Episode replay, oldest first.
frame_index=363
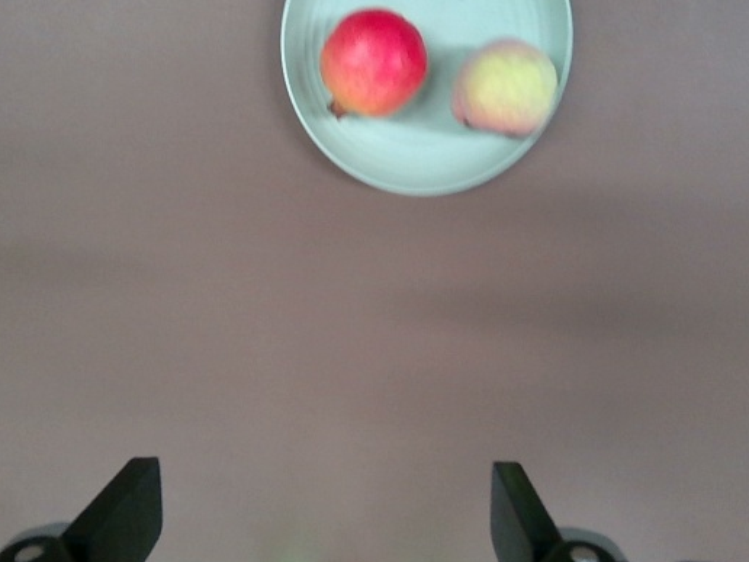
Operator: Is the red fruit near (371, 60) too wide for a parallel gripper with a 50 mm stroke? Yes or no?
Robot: yes
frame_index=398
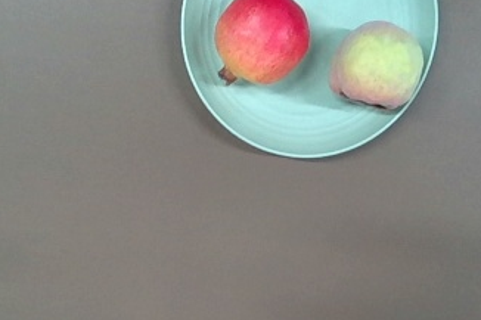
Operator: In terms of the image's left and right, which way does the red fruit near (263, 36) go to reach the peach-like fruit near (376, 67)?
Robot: right
